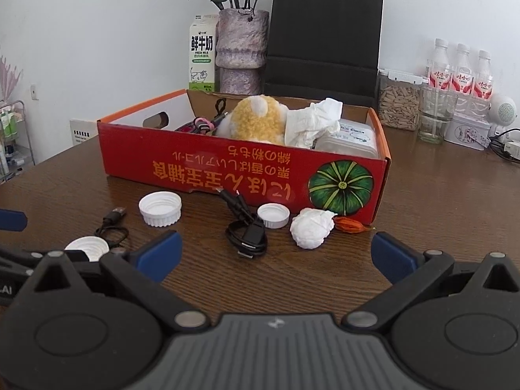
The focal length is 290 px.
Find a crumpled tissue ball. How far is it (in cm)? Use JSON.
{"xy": [312, 227], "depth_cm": 24.0}
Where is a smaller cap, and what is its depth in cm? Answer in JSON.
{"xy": [272, 215], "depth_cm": 27.0}
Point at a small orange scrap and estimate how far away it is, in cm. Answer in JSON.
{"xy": [350, 225], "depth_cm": 25.9}
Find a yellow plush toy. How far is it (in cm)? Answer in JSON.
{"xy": [255, 120], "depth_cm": 29.6}
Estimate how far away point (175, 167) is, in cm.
29.8
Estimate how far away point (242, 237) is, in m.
0.235
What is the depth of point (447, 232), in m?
0.267
